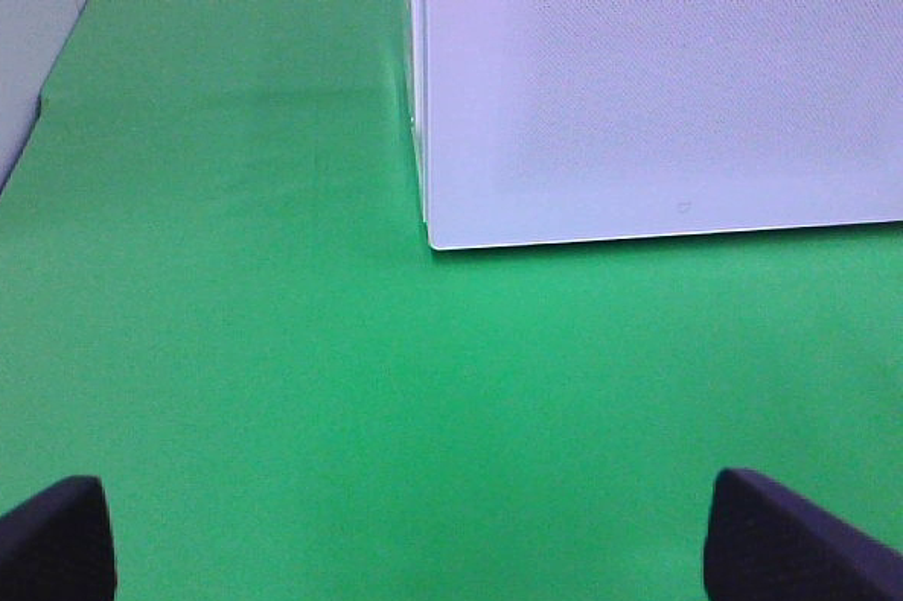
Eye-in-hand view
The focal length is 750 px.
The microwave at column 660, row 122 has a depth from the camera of 0.462 m.
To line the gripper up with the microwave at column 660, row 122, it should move 0.156 m to the right and 0.028 m up.
